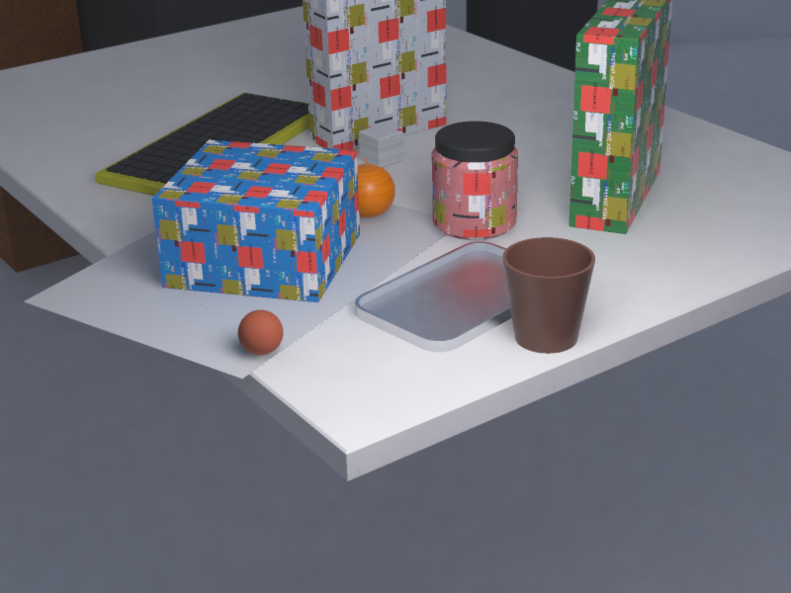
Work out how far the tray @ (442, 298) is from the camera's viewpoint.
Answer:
Depth: 1.27 m.
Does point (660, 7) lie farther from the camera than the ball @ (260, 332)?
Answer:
Yes.
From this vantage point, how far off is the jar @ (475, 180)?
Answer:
1.35 m, roughly.
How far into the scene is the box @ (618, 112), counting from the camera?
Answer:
1.33 m from the camera.
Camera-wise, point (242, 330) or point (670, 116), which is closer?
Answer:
Point (242, 330) is closer to the camera.
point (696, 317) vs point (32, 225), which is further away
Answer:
Point (32, 225) is the more distant one.
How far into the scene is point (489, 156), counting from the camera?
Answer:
1.34 m, roughly.
